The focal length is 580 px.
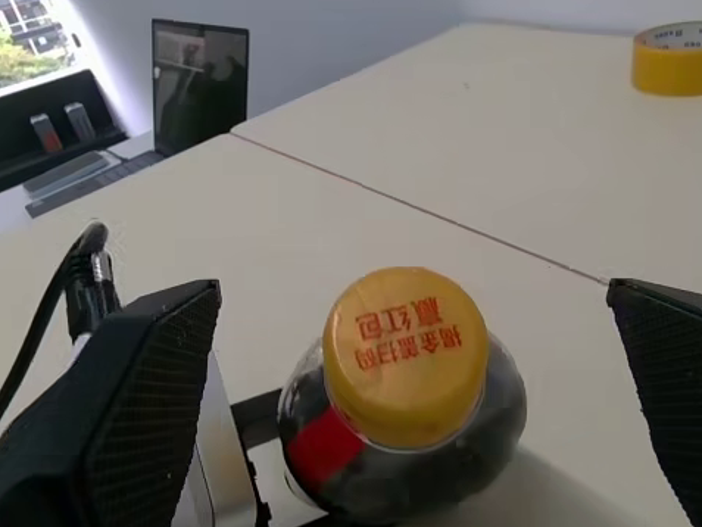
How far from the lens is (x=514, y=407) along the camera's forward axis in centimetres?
15.9

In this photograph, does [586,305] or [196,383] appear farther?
[586,305]

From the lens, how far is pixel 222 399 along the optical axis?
0.140m

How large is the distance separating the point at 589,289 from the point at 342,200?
0.627 feet

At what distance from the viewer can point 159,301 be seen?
86mm

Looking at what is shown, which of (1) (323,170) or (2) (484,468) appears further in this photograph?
(1) (323,170)

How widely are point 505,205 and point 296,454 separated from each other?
26.9 centimetres

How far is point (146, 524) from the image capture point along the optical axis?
72mm

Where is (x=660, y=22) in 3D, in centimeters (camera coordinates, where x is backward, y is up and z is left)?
(-56.5, 24.1, -31.0)

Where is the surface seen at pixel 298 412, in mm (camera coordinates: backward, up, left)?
(-155, -39, 14)

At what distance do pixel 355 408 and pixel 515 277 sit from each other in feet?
0.725

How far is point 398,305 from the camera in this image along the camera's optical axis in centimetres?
12.8

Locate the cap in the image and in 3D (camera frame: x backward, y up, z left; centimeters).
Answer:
(406, 352), at (-12.2, -1.9, -1.2)

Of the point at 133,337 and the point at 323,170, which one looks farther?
the point at 323,170

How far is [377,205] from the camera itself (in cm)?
41.2

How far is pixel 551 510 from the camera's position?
20.8 cm

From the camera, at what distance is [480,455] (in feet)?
0.500

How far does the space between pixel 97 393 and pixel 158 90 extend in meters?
0.874
